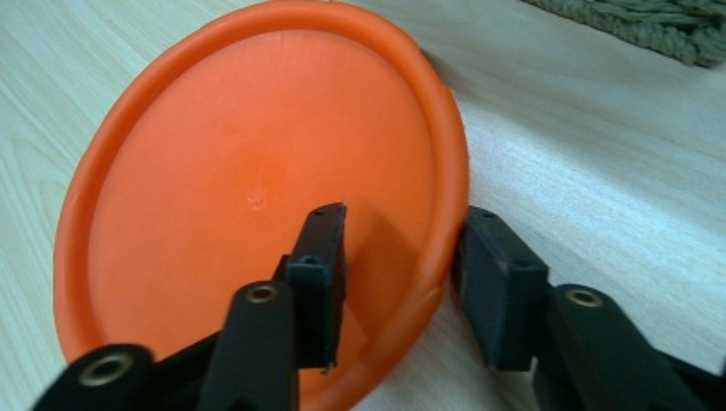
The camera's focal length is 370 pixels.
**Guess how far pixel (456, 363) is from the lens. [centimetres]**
~11 centimetres

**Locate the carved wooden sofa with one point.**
No carved wooden sofa in this image

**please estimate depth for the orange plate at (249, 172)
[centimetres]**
~13 centimetres

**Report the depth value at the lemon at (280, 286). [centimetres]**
Lemon not visible

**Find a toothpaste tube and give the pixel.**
Not visible

